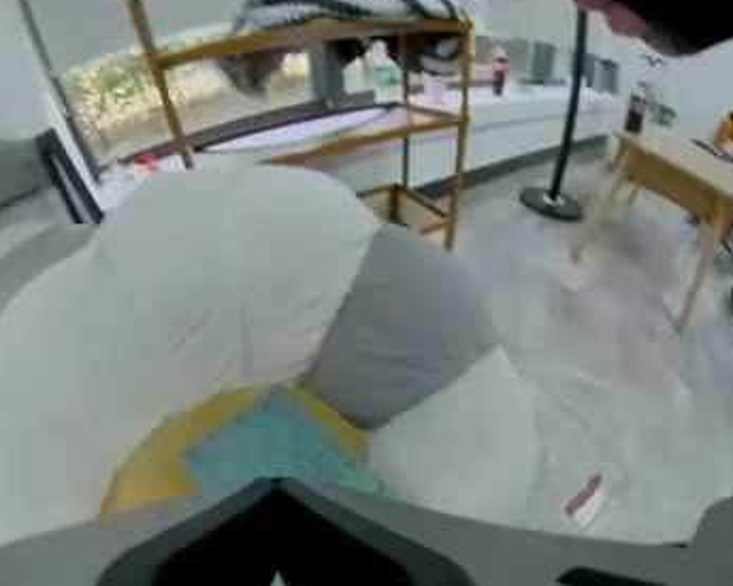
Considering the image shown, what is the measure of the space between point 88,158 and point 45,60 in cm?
32.1

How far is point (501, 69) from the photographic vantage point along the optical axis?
148.1cm

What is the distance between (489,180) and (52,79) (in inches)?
72.87

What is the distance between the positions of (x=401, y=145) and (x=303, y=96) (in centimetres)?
43.0

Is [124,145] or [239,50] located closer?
[239,50]

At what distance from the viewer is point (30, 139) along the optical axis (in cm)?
39.4

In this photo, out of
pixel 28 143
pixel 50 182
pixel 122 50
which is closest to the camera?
pixel 28 143

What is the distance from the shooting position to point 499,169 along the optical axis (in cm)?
172.6

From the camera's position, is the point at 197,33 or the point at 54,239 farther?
the point at 197,33

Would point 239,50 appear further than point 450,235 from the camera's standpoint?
No

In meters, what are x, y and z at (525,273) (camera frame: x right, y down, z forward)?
(0.552, -0.071, 1.127)

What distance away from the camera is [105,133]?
2.470 ft

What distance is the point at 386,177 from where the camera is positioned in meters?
1.121

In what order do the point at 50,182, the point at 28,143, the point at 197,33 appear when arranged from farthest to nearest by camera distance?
1. the point at 197,33
2. the point at 50,182
3. the point at 28,143

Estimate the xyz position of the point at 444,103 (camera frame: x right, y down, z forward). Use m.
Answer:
(0.343, -0.765, 1.264)

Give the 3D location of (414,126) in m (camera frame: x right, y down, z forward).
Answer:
(0.120, -0.373, 0.713)

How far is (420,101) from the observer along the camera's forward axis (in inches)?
50.98

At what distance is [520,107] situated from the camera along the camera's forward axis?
5.274 ft

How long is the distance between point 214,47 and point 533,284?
109.2cm

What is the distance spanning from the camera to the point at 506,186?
1674 mm

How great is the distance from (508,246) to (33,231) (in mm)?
1514

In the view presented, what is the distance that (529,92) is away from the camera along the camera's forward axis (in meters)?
1.745

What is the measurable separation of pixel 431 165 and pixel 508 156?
27.63 inches
